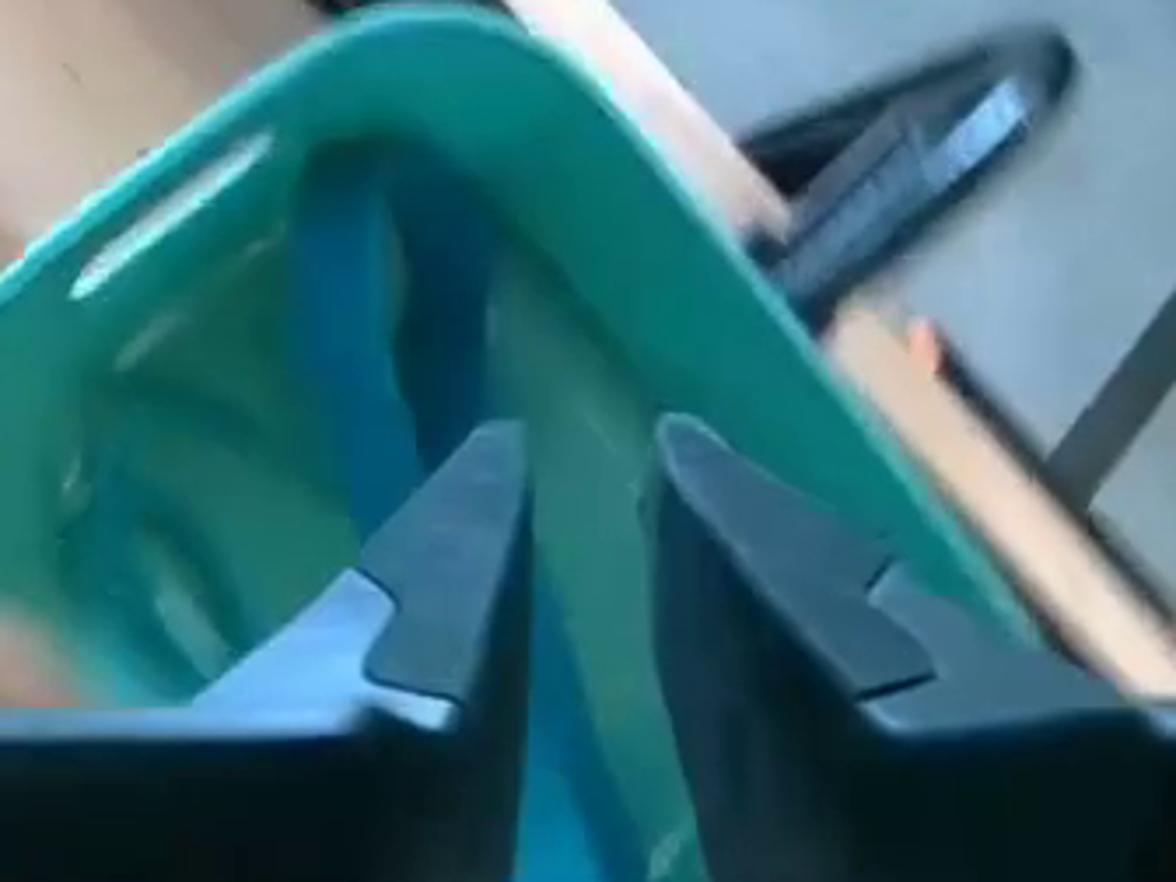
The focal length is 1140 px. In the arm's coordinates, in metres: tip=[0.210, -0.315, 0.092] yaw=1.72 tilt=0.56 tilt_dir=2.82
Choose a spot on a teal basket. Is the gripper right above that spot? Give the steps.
Teal basket: at (117, 477)
Going straight down, the gripper lands at: (406, 449)
Gap right in the picture ≈ -0.048 m
Gap up in the picture ≈ -0.005 m
Picture right, in the arm's axes = (cos(yaw), sin(yaw)) = (cos(1.72), sin(1.72)) = (-0.149, 0.989)
Picture up, in the arm's axes = (-sin(yaw), cos(yaw)) = (-0.989, -0.149)
Move = gap right × picture right + gap up × picture up = -0.048 × (-0.149, 0.989) + (-0.005) × (-0.989, -0.149) = (0.012, -0.047) m
Target = tip + move = (0.210, -0.315) + (0.012, -0.047) = (0.222, -0.362) m
Distance to move = √(0.012² + (-0.047)²) = 0.049 m
Lined up (within 0.02 m)? 0.049 ≥ 0.02, so no
